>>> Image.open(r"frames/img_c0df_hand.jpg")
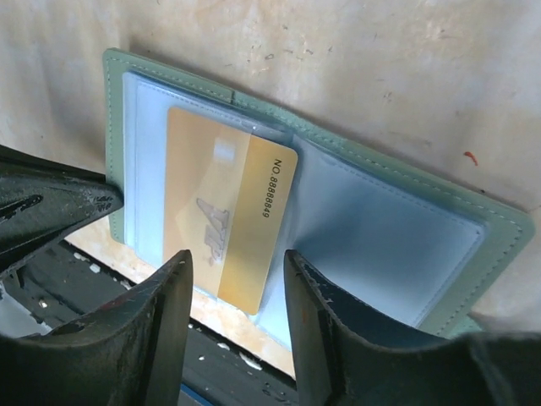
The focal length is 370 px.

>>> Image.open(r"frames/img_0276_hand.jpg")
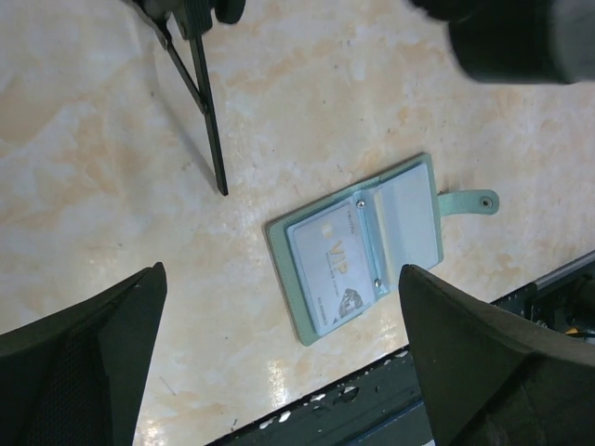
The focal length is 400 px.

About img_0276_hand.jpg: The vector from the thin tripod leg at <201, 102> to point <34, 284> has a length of 134 millimeters.
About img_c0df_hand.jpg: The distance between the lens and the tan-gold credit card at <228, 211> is 146 millimeters.
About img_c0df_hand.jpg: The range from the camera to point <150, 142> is 150 millimeters.
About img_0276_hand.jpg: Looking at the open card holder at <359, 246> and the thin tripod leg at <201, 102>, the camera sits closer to the thin tripod leg.
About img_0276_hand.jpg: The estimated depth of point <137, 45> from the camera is 215 millimeters.
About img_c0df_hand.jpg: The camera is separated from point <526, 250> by 111 millimeters.
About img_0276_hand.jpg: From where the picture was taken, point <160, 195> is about 237 millimeters away.
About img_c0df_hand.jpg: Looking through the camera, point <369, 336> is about 68 millimeters away.
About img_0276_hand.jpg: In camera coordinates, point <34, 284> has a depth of 211 millimeters.
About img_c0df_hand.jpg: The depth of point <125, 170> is 165 millimeters.
